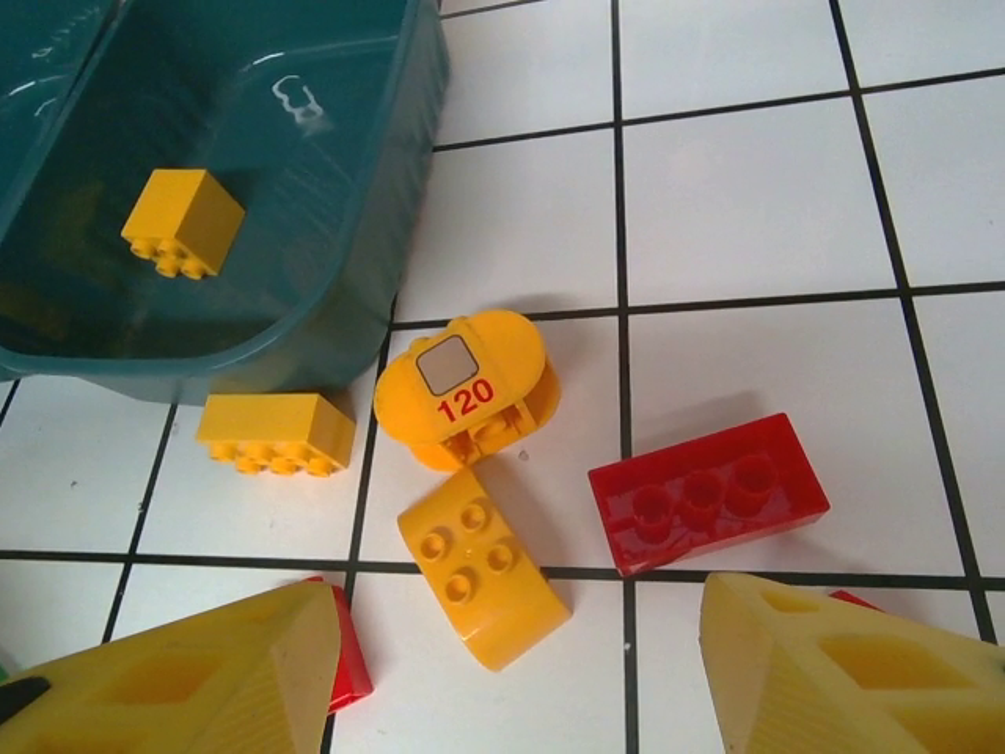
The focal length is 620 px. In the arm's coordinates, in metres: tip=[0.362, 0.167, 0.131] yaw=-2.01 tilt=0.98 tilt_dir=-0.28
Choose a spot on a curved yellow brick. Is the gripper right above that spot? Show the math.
Curved yellow brick: at (481, 567)
Where the gripper would land: (602, 665)
Gap right in the picture ≈ -0.034 m
Gap up in the picture ≈ 0.028 m
Picture right, in the arm's axes = (cos(yaw), sin(yaw)) = (cos(-2.01), sin(-2.01)) = (-0.425, -0.905)
Picture up, in the arm's axes = (-sin(yaw), cos(yaw)) = (0.905, -0.425)
Move = gap right × picture right + gap up × picture up = -0.034 × (-0.425, -0.905) + 0.028 × (0.905, -0.425) = (0.040, 0.019) m
Target = tip + move = (0.362, 0.167) + (0.040, 0.019) = (0.402, 0.186) m
Distance to move = √(0.040² + 0.019²) = 0.044 m
Lined up (within 0.02 m)? 0.044 ≥ 0.02, so no
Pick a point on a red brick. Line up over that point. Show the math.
Red brick: at (708, 492)
Where the gripper would land: (602, 665)
Gap right in the picture ≈ 0.038 m
Gap up in the picture ≈ 0.046 m
Picture right, in the arm's axes = (cos(yaw), sin(yaw)) = (cos(-2.01), sin(-2.01)) = (-0.425, -0.905)
Picture up, in the arm's axes = (-sin(yaw), cos(yaw)) = (0.905, -0.425)
Move = gap right × picture right + gap up × picture up = 0.038 × (-0.425, -0.905) + 0.046 × (0.905, -0.425) = (0.025, -0.054) m
Target = tip + move = (0.362, 0.167) + (0.025, -0.054) = (0.387, 0.113) m
Distance to move = √(0.025² + (-0.054)²) = 0.060 m
Already lined up (within 0.02 m)? 0.060 ≥ 0.02, so no
